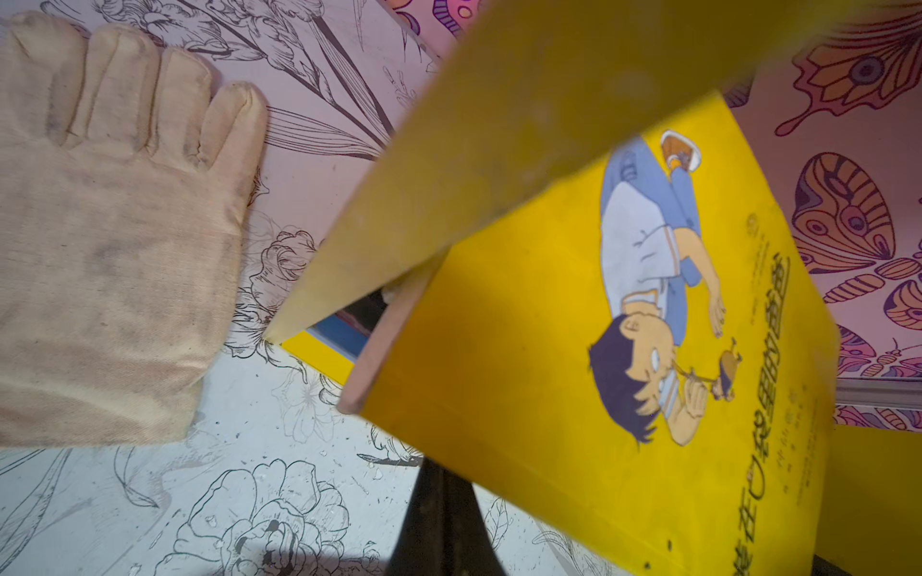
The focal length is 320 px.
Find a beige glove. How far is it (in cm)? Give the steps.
Pixel: (126, 185)
Edges: (133, 29), (133, 442)
Size in pixels = 442 - 29 = 413 px
Actual size ≈ 24.8 cm
Distance = focal length × actual size / size in pixels = 320 × 24.8 / 413 = 19.2 cm
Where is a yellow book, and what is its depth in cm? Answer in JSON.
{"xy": [606, 361], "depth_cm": 8.7}
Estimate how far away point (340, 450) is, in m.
0.248
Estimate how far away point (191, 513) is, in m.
0.199
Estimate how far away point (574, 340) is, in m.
0.082
